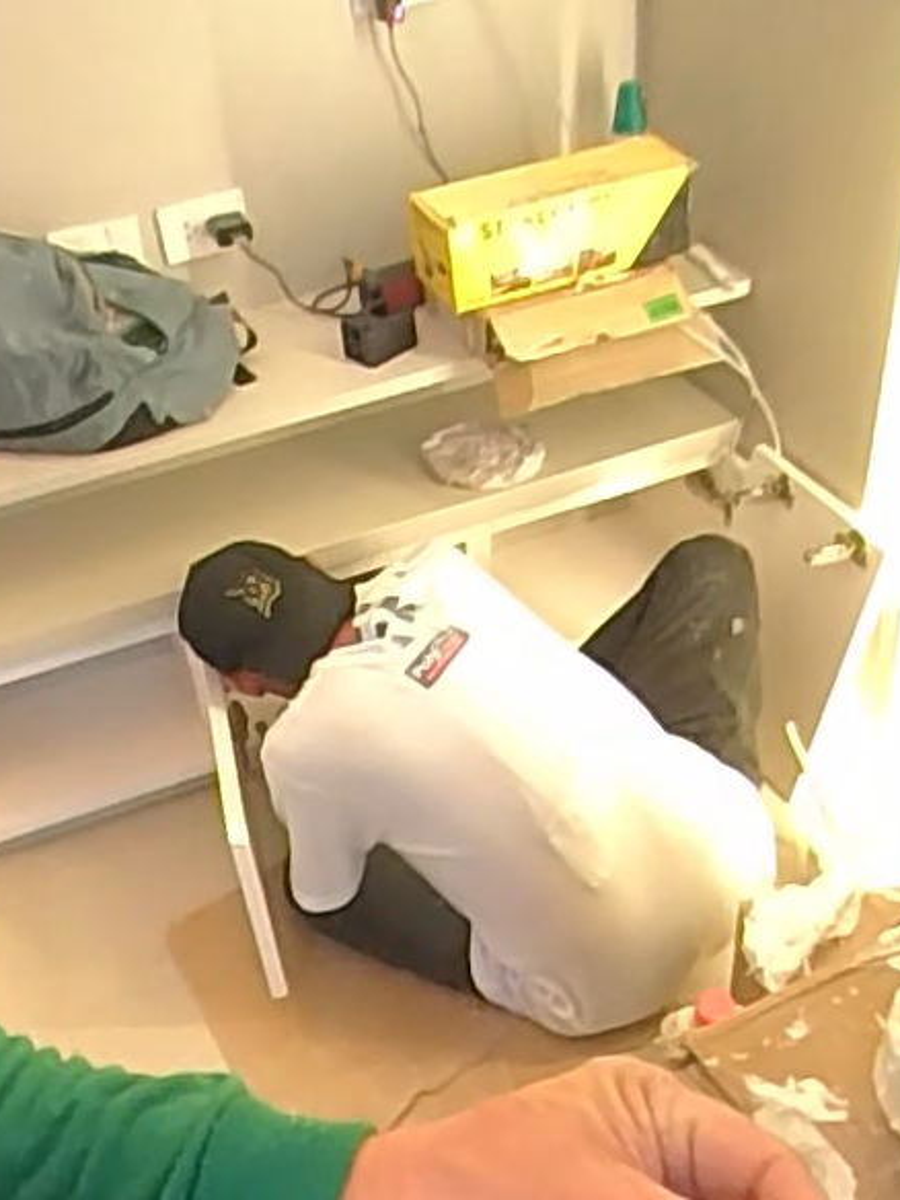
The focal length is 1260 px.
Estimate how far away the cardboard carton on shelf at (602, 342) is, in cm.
155.7
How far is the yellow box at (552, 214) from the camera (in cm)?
154.0
